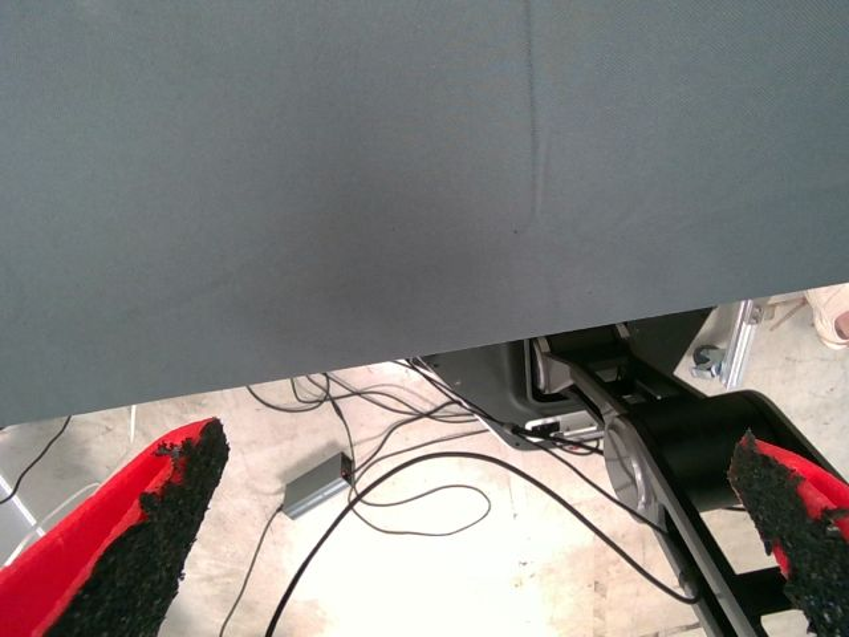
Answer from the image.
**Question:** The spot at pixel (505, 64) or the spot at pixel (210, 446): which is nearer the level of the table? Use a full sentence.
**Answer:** Of the spot at pixel (505, 64) and the spot at pixel (210, 446), the spot at pixel (505, 64) is lower.

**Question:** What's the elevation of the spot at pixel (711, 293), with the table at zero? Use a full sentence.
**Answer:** Relative to the table, the height of the spot at pixel (711, 293) is 0.0 cm.

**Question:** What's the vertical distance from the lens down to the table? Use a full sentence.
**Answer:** The lens's height over the table is 23.6 cm.

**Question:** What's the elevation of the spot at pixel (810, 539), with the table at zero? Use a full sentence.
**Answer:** Relative to the table, the height of the spot at pixel (810, 539) is 19.3 cm.

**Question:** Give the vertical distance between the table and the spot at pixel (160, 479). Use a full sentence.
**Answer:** Relative to the table, the height of the spot at pixel (160, 479) is 17.6 cm.

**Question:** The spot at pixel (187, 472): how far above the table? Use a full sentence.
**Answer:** Relative to the table, the height of the spot at pixel (187, 472) is 17.2 cm.

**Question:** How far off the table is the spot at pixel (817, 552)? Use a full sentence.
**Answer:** Relative to the table, the height of the spot at pixel (817, 552) is 19.5 cm.

